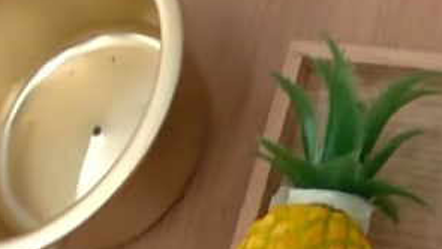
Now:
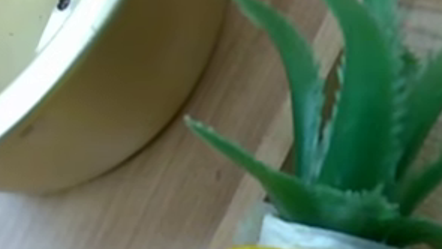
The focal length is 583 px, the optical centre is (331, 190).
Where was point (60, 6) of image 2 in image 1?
[95, 133]
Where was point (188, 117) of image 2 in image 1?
[196, 183]
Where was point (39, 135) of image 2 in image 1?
[121, 198]
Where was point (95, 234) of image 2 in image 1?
out of view
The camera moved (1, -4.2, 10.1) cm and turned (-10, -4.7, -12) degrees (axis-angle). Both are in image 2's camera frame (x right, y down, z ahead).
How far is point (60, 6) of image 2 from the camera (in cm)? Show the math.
Same point in image 1: (95, 133)
Lens distortion: small
Without the rotation = (95, 133) rotated by (10, 4.7, 12) degrees = (168, -13)
Shift in x = 168 - 60 = 108 px
Pixels from centre = 168 - 331 = -163 px
Depth = (focal length * move right - pixels from centre * move ahead) / shift = (583 * 1 - (-163) * 10.1) / 108 = (583 - (-1646.3)) / 108 = 2229.3 / 108 = 20.6 cm
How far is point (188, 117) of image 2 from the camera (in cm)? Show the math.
Same point in image 1: (196, 183)
Lens distortion: small
Without the rotation = (196, 183) rotated by (10, 4.7, 12) degrees = (258, 58)
Shift in x = 258 - 188 = 70 px
Pixels from centre = 258 - 331 = -73 px
Depth = (focal length * move right - pixels from centre * move ahead) / shift = (583 * 1 - (-73) * 10.1) / 70 = (583 - (-737.3)) / 70 = 1320.3 / 70 = 18.9 cm
